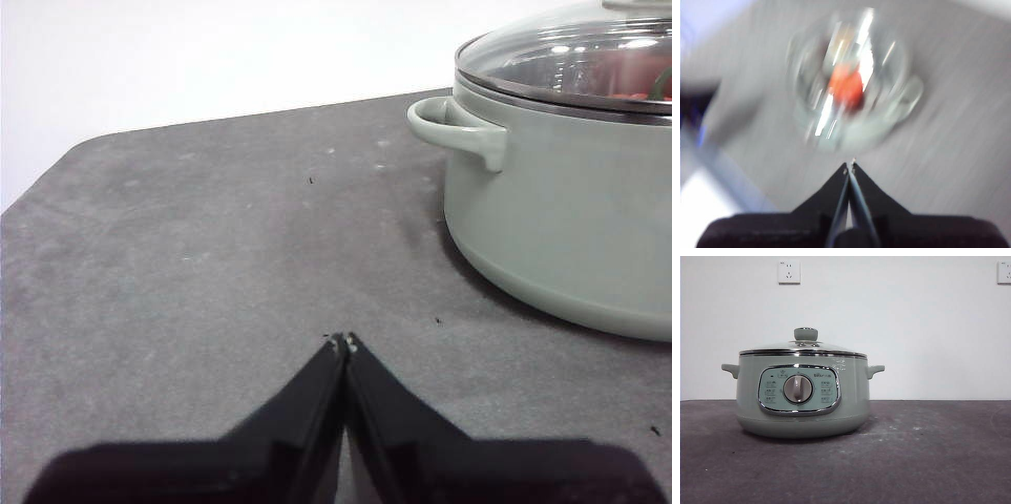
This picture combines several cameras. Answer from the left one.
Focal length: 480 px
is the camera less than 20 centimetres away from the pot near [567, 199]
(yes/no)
no
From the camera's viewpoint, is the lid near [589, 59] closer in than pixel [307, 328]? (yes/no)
no
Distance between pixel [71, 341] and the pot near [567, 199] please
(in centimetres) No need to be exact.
It comes to 33 centimetres.
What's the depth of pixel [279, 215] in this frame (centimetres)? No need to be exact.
Around 46 centimetres.
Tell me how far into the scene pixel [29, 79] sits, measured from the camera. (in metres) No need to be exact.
Somewhere near 0.68 metres.
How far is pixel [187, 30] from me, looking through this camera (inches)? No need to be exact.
Roughly 27 inches from the viewpoint.
